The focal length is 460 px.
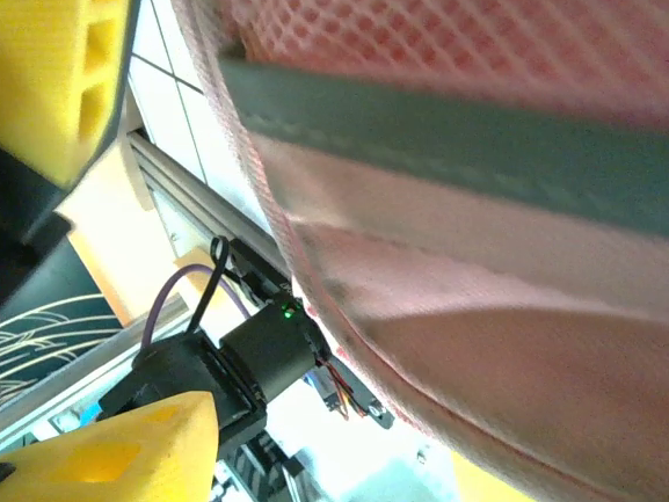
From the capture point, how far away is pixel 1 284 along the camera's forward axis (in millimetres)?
80

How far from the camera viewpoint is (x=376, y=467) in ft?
1.489

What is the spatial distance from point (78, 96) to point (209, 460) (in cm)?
7.0

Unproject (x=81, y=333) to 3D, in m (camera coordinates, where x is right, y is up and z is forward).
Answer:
(-0.337, -0.110, 0.598)

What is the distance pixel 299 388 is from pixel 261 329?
0.195 metres

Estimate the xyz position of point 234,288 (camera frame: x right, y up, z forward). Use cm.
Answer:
(-10.3, -3.8, 47.2)

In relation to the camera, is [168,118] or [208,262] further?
[208,262]

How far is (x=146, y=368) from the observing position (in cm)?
30.2

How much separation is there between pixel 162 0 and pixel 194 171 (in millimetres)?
152

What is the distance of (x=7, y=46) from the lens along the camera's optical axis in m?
0.059

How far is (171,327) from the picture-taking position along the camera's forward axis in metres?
0.640

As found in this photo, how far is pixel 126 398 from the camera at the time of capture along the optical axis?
293 mm

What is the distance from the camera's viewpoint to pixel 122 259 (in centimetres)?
59.4

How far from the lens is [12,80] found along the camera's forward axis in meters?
0.061

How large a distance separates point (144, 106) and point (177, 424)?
0.404 metres

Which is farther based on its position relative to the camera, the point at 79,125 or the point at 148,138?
the point at 148,138

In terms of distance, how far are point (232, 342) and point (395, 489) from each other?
9.31 inches

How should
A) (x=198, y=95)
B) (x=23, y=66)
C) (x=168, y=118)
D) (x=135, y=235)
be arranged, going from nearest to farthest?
(x=23, y=66) → (x=198, y=95) → (x=168, y=118) → (x=135, y=235)

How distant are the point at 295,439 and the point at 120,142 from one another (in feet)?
1.634

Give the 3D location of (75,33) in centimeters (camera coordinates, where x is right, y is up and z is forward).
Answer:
(-3.4, 2.9, 5.9)

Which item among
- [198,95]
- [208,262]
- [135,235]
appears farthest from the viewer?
[135,235]

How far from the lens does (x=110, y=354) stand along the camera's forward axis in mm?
602

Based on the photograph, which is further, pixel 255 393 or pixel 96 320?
pixel 96 320
